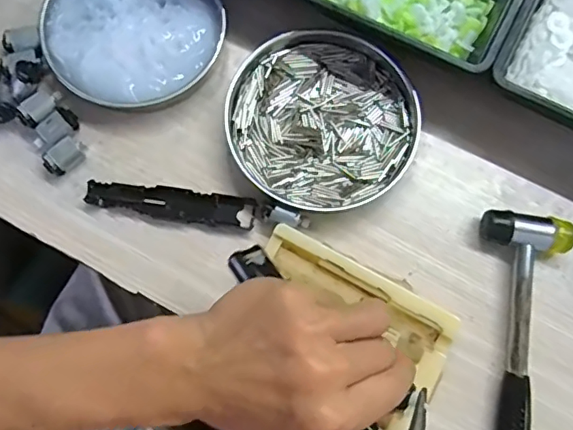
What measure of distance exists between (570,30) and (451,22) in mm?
82

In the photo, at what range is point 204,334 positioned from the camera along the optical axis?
0.914 ft

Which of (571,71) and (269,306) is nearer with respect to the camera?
(269,306)

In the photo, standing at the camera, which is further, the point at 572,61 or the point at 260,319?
the point at 572,61

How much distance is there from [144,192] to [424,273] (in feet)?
0.68

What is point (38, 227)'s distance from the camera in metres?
0.38

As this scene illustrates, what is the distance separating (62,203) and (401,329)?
252 millimetres

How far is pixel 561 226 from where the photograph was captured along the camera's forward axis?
36.7 cm

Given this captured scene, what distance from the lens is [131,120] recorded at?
15.99 inches

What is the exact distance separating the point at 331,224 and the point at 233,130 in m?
0.10

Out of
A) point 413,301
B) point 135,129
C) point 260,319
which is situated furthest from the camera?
point 135,129

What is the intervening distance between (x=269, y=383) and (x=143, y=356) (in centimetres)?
6.8

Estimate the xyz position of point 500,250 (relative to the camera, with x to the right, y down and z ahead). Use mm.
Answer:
(151, 25, 381)

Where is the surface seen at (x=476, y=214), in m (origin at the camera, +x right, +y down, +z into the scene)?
(0.137, 0.000, 0.389)

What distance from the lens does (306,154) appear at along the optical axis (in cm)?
38.9

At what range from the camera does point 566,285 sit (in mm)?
380

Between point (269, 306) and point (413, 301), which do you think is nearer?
point (269, 306)

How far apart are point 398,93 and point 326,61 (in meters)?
0.06

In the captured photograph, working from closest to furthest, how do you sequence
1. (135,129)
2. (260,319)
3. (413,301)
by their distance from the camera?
(260,319), (413,301), (135,129)

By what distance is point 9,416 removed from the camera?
262mm

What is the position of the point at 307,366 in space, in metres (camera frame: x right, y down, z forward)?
(0.010, 0.071, 0.251)

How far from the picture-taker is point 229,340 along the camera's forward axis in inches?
10.64

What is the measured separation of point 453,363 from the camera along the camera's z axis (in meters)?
0.38
